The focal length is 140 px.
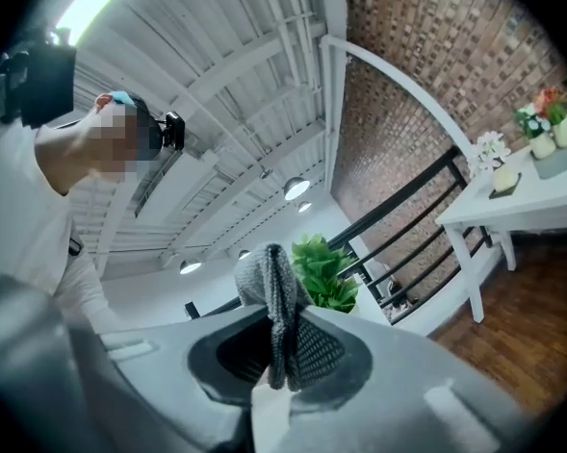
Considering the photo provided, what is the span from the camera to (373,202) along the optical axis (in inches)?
111.27

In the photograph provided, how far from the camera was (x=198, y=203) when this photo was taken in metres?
2.851

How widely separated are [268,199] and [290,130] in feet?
8.299

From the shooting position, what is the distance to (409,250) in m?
2.376

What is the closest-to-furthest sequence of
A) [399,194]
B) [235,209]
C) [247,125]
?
[399,194]
[247,125]
[235,209]

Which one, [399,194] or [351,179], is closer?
[399,194]

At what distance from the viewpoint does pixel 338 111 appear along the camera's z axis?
1858 mm

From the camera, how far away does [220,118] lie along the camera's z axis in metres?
1.588

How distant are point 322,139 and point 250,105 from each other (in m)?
2.288

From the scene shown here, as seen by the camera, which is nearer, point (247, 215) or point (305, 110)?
point (305, 110)

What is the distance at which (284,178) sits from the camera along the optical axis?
4.120 meters

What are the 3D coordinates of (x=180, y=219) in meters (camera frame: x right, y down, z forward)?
(-2.315, -0.166, 2.882)

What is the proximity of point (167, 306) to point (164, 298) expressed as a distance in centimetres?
22.3

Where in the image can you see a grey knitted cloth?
(273, 301)

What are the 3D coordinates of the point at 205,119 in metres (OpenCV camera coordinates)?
(-0.978, -1.349, 1.474)

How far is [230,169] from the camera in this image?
2576mm

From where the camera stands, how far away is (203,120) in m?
1.472

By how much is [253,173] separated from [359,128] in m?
2.057
